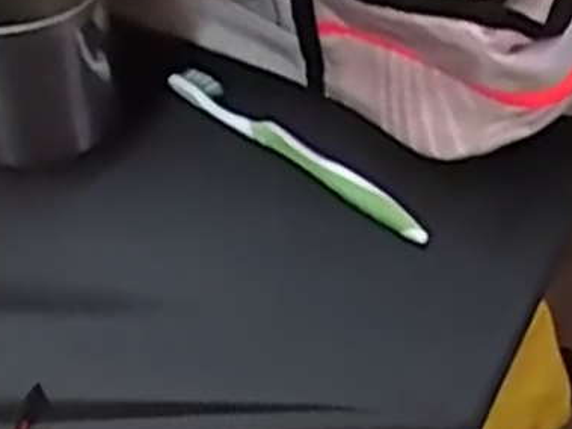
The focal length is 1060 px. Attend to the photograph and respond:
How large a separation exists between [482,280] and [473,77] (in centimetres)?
10.3

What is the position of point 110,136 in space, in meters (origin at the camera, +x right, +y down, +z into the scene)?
(-0.099, -0.044, 0.612)

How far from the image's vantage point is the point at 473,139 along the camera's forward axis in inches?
21.47

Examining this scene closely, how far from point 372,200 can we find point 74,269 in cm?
15.4

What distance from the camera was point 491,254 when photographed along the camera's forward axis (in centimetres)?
54.4

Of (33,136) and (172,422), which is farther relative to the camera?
(33,136)

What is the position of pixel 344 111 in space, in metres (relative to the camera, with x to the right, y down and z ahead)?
(0.034, -0.059, 0.601)

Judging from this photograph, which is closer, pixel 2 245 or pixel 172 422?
pixel 172 422

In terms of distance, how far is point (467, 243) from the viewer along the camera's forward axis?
54.0 cm

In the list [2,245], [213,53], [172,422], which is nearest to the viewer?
[172,422]

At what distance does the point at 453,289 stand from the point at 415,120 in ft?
0.311

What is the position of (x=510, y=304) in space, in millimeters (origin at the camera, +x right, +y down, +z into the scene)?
(115, 46, 533)

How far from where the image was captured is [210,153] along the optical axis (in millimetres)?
593

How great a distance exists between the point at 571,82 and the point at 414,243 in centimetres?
11.7

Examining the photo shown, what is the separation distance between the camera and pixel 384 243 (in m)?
0.544

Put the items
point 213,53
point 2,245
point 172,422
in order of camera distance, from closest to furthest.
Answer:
point 172,422, point 2,245, point 213,53

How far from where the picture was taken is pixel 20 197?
0.579 metres

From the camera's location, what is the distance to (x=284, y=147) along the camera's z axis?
1.908 ft

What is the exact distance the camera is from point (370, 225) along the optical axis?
0.551 meters

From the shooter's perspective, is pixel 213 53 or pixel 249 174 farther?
pixel 213 53

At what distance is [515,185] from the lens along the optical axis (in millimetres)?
571

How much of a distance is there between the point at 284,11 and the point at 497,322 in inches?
7.98

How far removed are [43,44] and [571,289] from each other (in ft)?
3.180
